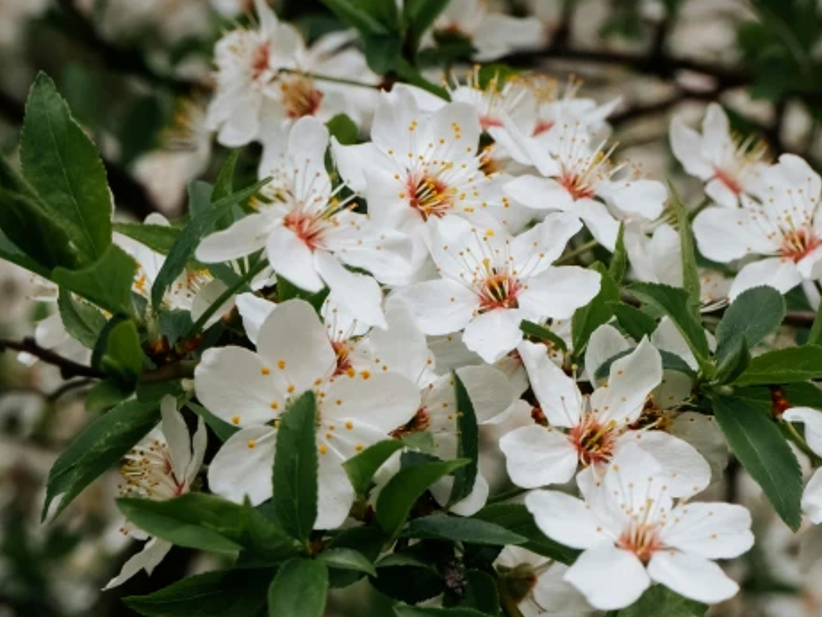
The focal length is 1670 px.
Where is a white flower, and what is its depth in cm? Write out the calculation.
Position in the image: (642, 535)
Opposite edges: (526, 507), (749, 548)
Size in pixels = sqrt((749 - 526)^2 + (548 - 507)^2) = 227 px
Real size ≈ 2.5 cm
Distance = focal length * real size / size in pixels = 1670 * 2.5 / 227 = 18.4 cm
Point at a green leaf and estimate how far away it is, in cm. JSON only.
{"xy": [821, 364], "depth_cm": 18.6}
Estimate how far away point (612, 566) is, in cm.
17.5
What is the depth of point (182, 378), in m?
0.185
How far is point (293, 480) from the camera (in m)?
0.172
